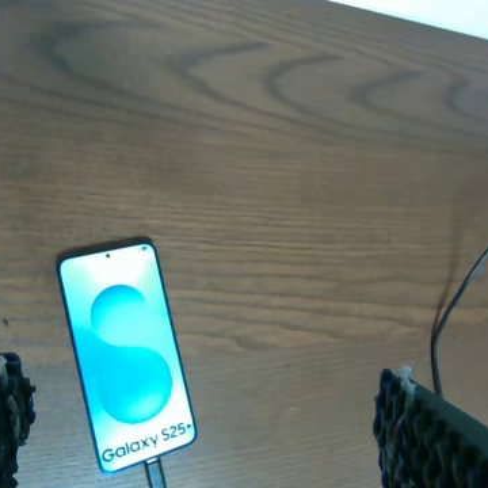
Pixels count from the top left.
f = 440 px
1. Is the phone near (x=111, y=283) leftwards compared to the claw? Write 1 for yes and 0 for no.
1
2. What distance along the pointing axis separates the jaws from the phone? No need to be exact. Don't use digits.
Twenty-one centimetres
